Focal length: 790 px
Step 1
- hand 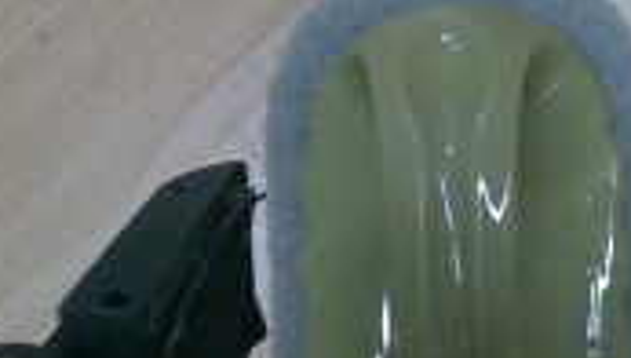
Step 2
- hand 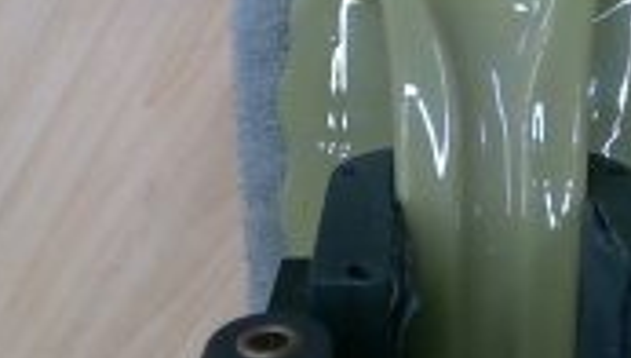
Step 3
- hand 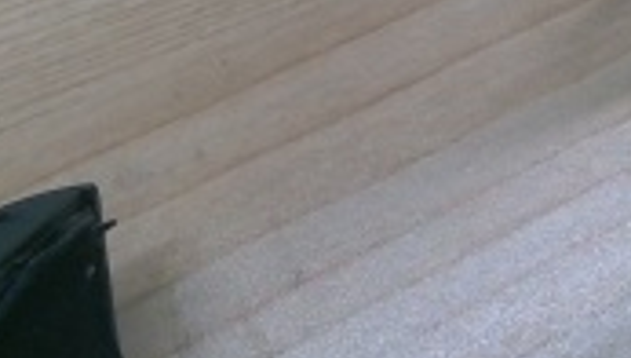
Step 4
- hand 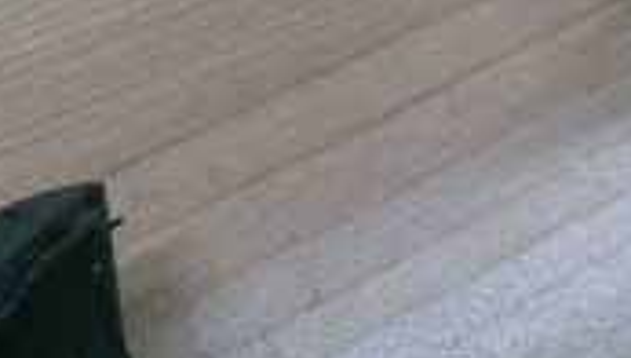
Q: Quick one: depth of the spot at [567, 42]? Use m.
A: About 0.115 meters
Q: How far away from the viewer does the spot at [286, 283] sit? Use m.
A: About 0.103 meters
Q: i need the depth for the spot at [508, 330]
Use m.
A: About 0.097 meters
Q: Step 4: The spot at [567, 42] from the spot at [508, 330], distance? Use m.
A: About 0.045 meters
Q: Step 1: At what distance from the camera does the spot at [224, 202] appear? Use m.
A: About 0.095 meters
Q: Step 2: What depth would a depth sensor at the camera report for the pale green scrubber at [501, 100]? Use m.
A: About 0.086 meters
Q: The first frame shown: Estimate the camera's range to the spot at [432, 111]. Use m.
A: About 0.127 meters
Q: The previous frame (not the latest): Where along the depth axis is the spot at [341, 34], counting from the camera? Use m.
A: About 0.119 meters
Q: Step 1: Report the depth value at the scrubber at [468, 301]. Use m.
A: About 0.124 meters
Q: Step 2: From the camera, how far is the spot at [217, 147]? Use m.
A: About 0.330 meters
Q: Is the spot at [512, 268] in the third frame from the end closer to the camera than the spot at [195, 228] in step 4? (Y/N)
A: Y
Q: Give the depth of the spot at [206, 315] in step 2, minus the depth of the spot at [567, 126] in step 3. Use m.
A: 0.209 meters
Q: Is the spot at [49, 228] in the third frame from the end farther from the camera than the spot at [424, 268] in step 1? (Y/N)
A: Y
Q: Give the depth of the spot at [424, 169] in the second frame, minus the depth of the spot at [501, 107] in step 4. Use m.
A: -0.024 meters
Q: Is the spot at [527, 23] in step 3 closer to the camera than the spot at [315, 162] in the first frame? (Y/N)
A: Y
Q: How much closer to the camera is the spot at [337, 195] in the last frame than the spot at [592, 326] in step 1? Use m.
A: 0.023 meters
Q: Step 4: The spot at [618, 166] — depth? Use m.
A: About 0.105 meters
